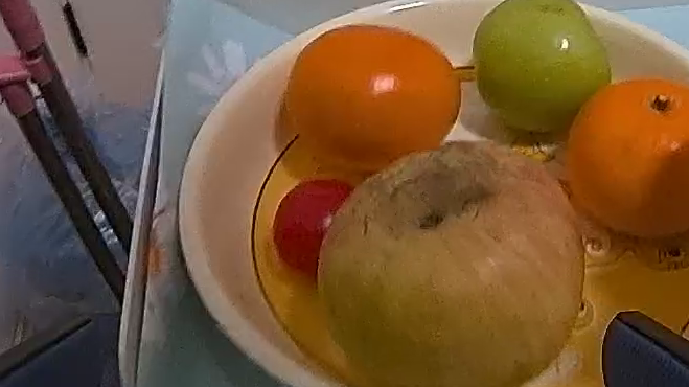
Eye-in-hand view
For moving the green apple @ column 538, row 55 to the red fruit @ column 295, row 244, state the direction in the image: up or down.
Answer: down
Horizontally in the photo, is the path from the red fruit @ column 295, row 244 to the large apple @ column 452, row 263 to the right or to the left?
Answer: right
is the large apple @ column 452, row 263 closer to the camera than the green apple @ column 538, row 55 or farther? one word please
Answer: closer
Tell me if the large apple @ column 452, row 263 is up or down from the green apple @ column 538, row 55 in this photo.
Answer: down
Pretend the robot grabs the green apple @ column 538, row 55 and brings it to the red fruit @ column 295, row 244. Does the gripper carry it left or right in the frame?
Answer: left
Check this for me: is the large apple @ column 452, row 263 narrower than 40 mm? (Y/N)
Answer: N
